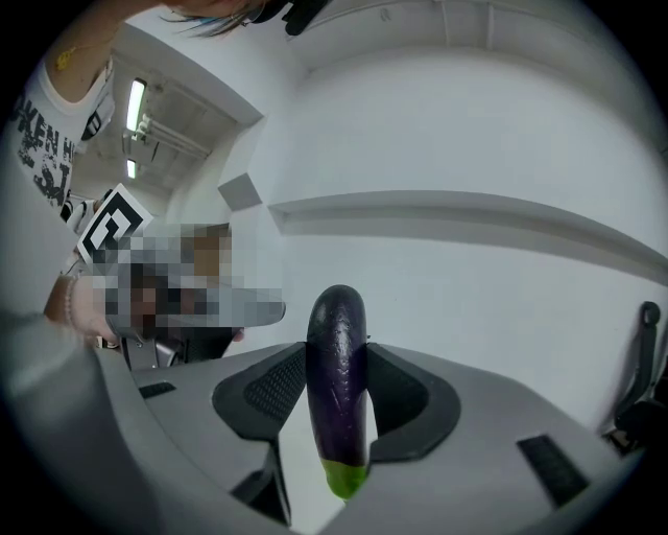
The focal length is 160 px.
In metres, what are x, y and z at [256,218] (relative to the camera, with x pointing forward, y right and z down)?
(0.910, -0.506, -0.292)

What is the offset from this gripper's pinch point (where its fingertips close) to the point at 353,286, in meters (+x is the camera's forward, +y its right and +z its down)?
(0.683, 0.093, 0.058)

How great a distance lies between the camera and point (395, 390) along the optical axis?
0.07 m

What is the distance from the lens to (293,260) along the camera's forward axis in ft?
3.22

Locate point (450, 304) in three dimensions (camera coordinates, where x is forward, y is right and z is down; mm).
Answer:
(581, 492, 171)

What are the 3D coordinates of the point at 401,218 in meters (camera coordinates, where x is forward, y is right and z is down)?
(0.713, 0.315, -0.224)

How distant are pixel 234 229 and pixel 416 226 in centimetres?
119.0

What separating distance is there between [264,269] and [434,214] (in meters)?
1.01

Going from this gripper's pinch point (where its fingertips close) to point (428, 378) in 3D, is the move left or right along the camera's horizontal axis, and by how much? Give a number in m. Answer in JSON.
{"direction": "right", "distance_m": 0.046}

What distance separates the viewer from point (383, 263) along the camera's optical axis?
2.403 ft

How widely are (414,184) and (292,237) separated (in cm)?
77.0

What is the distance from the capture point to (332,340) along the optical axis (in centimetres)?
10.1

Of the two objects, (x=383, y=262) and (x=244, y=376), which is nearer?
(x=244, y=376)

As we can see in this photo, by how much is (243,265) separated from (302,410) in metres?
0.90

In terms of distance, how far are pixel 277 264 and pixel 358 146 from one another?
86.9 centimetres

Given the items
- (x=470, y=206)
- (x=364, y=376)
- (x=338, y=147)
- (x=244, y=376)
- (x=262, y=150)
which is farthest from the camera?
(x=262, y=150)

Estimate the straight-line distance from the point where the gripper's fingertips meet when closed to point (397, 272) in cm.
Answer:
66.1

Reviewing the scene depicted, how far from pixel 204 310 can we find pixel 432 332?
774mm

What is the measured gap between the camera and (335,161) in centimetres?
72.8

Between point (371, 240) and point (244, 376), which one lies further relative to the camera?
point (371, 240)

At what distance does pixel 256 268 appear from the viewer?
2.986ft

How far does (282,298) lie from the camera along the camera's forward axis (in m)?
0.99

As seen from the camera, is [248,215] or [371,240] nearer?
[371,240]

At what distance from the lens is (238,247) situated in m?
0.96

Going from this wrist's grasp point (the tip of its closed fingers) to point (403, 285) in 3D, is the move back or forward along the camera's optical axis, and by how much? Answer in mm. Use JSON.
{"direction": "forward", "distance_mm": 575}

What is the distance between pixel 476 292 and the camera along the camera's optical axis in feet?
1.75

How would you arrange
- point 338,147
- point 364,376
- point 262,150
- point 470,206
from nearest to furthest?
point 364,376 → point 470,206 → point 338,147 → point 262,150
